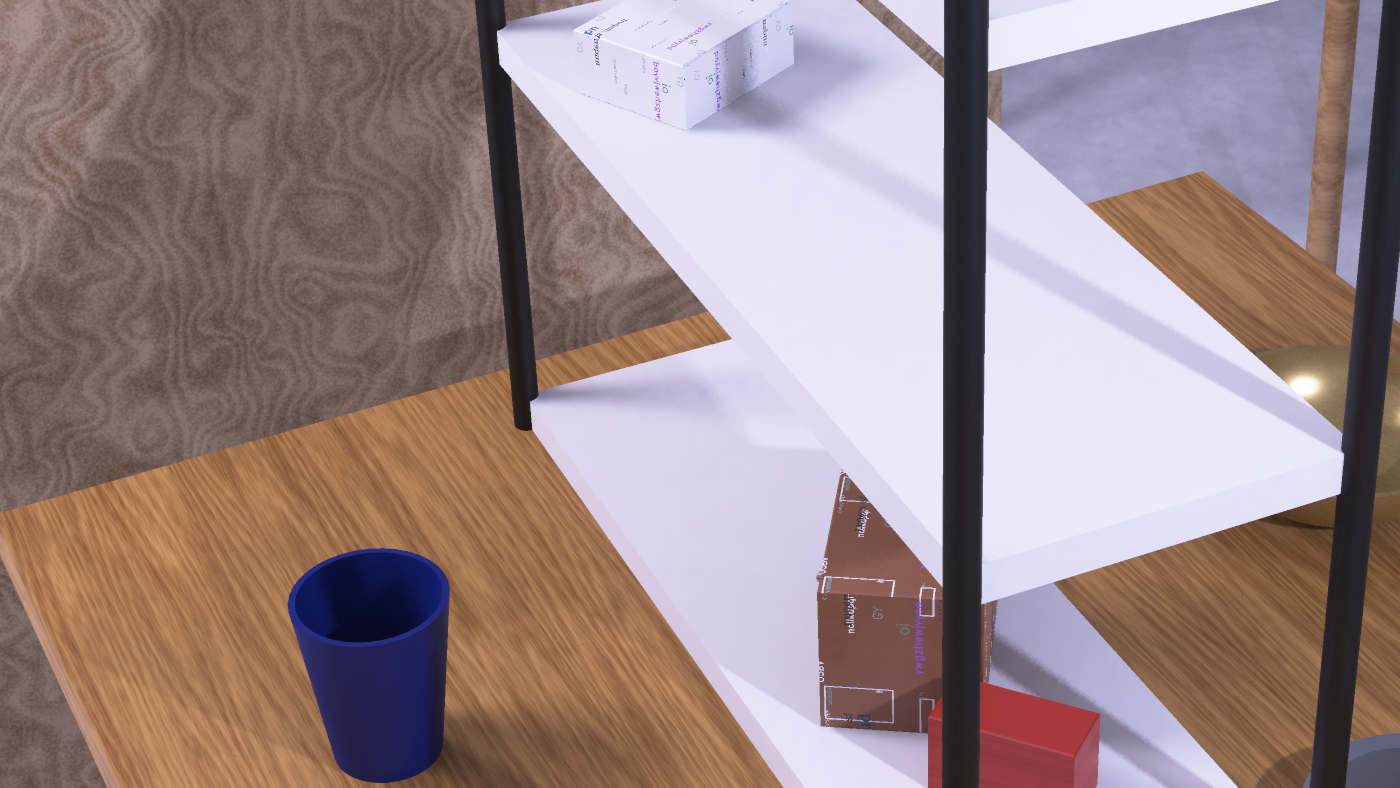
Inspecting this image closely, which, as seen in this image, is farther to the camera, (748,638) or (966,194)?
(748,638)

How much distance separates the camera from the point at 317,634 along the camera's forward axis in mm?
1242

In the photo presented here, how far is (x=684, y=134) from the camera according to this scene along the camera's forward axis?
129.6cm

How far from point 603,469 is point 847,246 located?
28.0 cm

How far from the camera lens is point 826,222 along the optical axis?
122.7 centimetres

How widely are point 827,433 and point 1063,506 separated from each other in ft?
0.343

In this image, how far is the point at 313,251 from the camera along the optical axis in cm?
177.0

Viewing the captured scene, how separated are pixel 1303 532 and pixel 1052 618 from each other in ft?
0.502

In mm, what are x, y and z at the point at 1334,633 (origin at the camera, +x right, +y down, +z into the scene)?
(239, 90, 1115)

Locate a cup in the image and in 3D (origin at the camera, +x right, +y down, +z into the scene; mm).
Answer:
[381, 679], at (-134, 120, 1248)

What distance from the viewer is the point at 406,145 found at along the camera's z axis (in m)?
1.762

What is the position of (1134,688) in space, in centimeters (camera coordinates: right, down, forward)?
(19.0, 12.9, 129.3)

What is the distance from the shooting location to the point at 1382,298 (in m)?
1.031

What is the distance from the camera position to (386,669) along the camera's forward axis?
4.083 ft

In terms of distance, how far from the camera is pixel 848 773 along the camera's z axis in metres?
1.254

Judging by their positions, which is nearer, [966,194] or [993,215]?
[966,194]

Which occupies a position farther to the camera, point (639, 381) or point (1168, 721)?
point (639, 381)

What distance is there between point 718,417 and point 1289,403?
436mm
